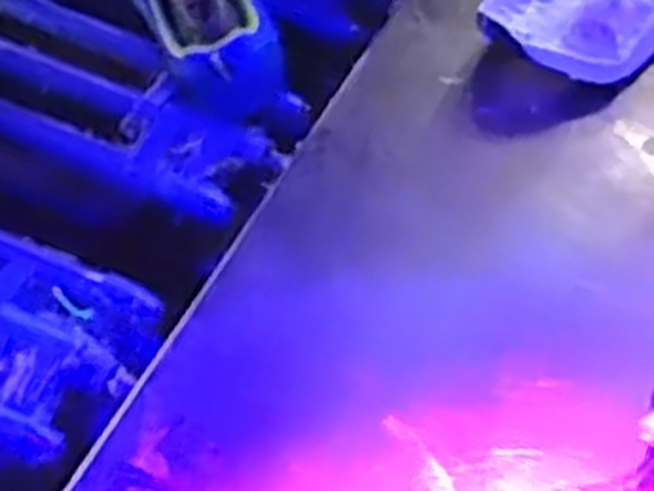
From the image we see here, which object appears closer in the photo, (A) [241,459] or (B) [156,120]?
(A) [241,459]

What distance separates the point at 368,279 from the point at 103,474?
0.14m

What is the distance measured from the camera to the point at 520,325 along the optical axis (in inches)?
20.25

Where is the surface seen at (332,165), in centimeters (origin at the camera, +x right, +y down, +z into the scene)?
(0.3, -3.9, 53.7)

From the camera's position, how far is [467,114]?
554mm

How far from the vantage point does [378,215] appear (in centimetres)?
52.4

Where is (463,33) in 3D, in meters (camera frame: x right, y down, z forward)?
(0.072, -0.113, 0.570)

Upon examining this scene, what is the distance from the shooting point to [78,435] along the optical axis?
1.671 ft

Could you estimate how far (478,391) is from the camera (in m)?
0.51

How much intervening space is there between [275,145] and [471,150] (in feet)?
0.36

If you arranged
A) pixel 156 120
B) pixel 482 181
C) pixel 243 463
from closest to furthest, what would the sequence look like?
1. pixel 243 463
2. pixel 482 181
3. pixel 156 120

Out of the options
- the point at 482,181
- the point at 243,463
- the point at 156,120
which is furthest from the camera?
the point at 156,120

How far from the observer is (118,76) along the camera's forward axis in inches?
25.13

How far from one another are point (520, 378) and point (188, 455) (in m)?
0.15

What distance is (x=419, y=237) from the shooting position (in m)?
0.52

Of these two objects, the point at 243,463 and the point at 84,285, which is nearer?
the point at 243,463

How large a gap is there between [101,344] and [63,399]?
1.21 inches

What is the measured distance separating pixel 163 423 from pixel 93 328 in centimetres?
8.3

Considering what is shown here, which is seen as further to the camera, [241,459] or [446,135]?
[446,135]

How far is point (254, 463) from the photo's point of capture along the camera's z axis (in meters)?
0.48

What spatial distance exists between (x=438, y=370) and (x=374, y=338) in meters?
0.03

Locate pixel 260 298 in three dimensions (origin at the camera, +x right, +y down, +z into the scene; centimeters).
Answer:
(-2.9, 2.3, 50.6)

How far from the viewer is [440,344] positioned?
1.679 ft
